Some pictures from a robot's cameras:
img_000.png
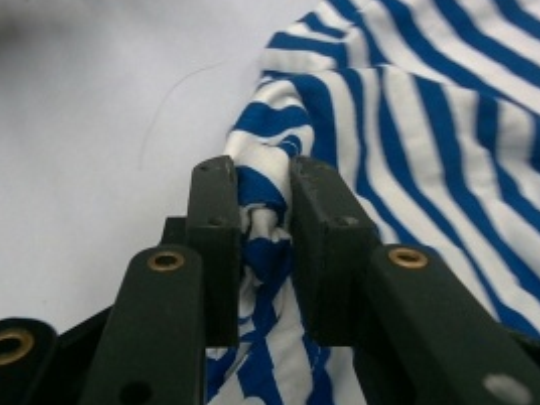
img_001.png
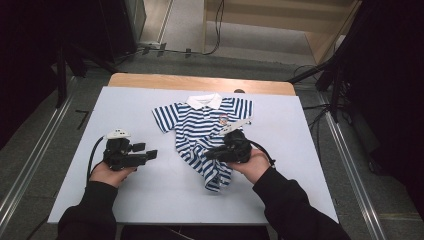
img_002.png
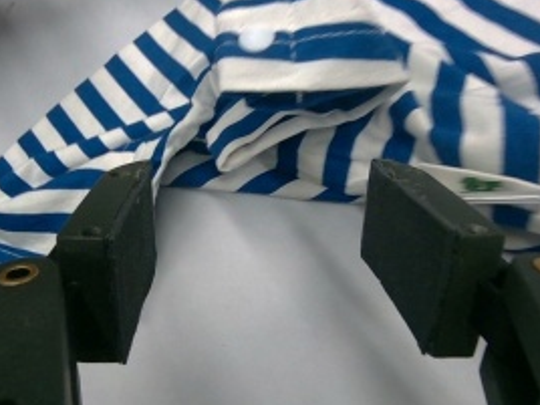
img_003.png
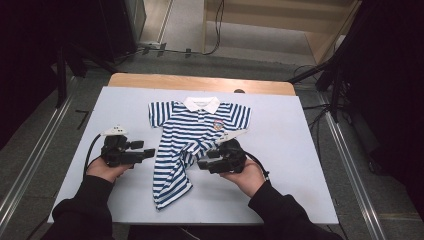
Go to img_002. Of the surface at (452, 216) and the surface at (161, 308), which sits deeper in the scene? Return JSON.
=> {"result": "surface at (161, 308)"}
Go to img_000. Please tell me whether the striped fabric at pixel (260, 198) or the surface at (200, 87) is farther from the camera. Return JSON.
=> {"result": "surface at (200, 87)"}
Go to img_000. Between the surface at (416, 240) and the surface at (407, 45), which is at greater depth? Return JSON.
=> {"result": "surface at (407, 45)"}
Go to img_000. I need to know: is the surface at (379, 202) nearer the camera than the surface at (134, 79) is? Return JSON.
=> {"result": true}
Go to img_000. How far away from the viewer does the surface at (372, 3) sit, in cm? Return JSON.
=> {"result_cm": 20.1}
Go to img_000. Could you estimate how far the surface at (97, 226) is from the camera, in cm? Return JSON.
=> {"result_cm": 20.5}
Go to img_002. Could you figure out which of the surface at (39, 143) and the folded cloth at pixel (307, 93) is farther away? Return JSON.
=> {"result": "surface at (39, 143)"}
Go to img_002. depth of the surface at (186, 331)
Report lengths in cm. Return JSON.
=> {"result_cm": 15.8}
